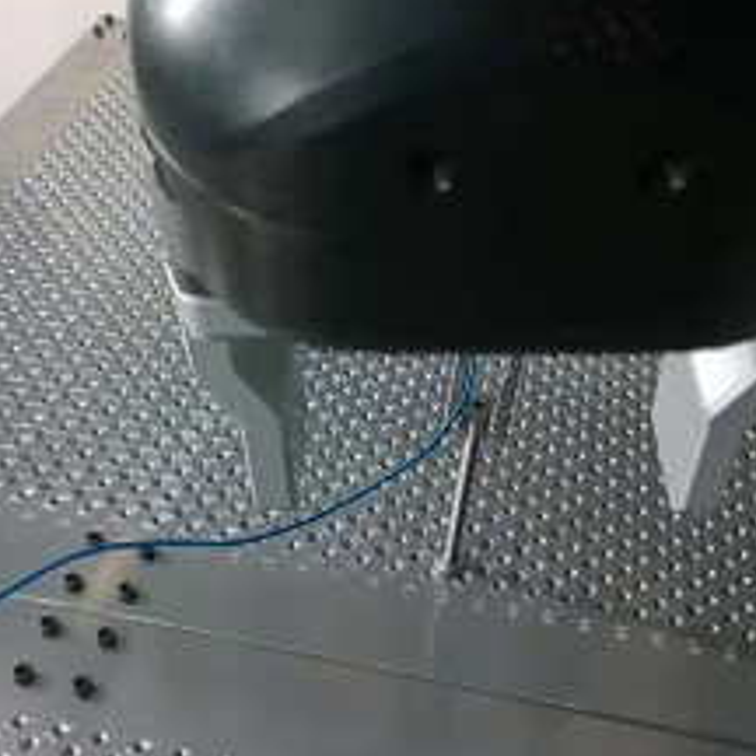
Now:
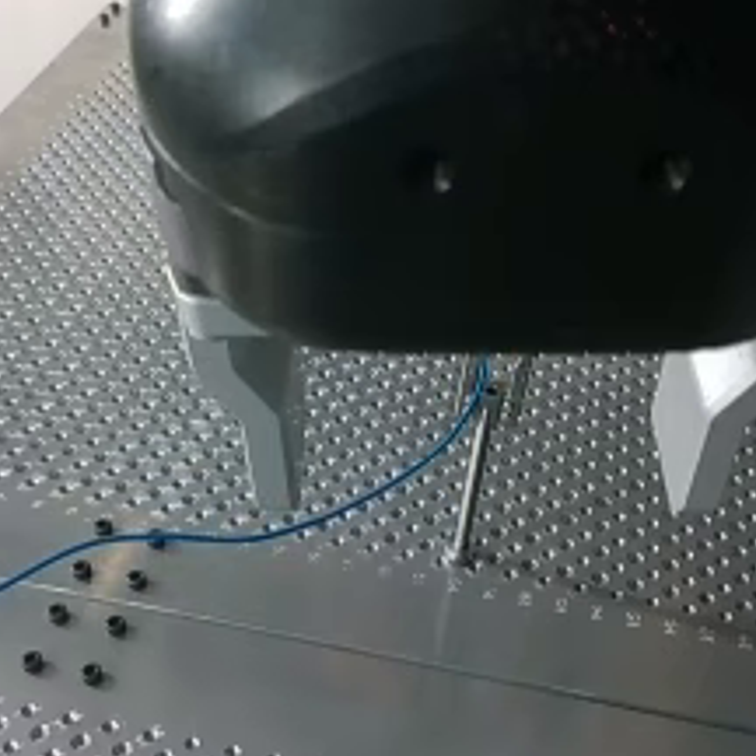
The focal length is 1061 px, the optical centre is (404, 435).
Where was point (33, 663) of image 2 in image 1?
[23, 674]
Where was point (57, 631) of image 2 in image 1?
[48, 643]
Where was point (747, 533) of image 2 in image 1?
[734, 545]
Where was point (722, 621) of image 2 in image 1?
[709, 632]
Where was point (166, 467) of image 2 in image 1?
[156, 478]
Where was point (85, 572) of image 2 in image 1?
[76, 583]
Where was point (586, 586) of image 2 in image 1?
[573, 597]
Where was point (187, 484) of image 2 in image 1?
[177, 496]
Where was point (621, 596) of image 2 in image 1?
[608, 608]
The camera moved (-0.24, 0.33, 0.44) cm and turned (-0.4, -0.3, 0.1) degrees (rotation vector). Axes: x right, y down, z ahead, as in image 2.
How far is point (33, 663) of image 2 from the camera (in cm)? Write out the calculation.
In image 1: (23, 674)
Lens distortion: small
Corrected for the turn = (23, 674) rotated by (0.4, 0.3, -0.1) degrees = (30, 666)
Parallax in x = 30 - 33 = -3 px, too small to triangulate
Depth ≈ 52.4 cm
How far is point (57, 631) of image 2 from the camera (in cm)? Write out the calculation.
In image 1: (48, 643)
Lens distortion: small
Corrected for the turn = (48, 643) rotated by (0.4, 0.3, -0.1) degrees = (55, 636)
Parallax in y = 636 - 631 = 5 px, too small to triangulate
Depth ≈ 54.3 cm
